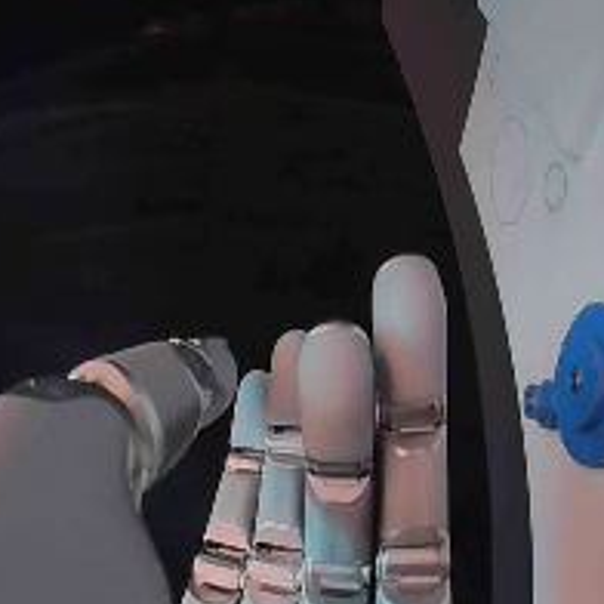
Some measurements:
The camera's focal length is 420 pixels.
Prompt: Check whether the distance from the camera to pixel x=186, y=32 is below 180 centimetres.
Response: Yes

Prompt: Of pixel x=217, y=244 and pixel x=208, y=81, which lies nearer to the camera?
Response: pixel x=217, y=244

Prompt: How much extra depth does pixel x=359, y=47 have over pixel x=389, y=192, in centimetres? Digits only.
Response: 27.0

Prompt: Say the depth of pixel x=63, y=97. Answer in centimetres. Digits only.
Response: 118.4

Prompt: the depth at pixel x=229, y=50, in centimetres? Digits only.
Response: 118.5

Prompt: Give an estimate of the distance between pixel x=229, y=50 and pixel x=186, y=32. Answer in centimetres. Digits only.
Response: 20.1

